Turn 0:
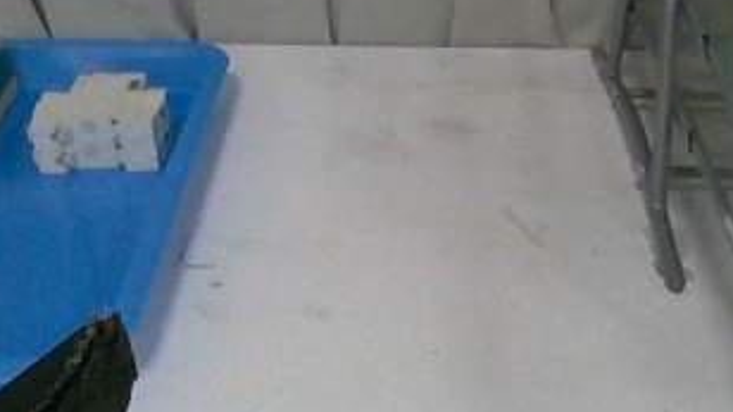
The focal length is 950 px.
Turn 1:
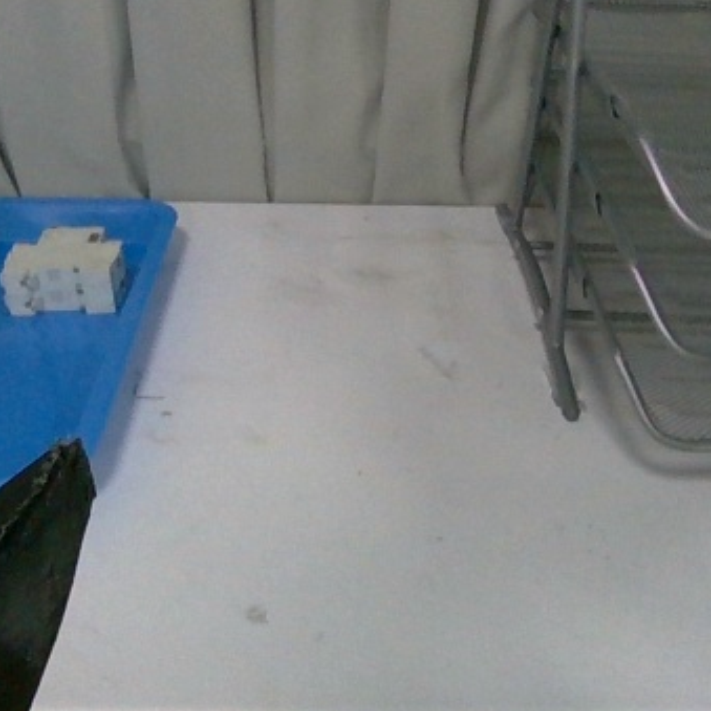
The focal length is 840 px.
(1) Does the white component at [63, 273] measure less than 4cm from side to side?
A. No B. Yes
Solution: A
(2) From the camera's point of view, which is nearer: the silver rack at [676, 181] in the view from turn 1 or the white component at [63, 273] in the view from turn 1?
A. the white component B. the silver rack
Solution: B
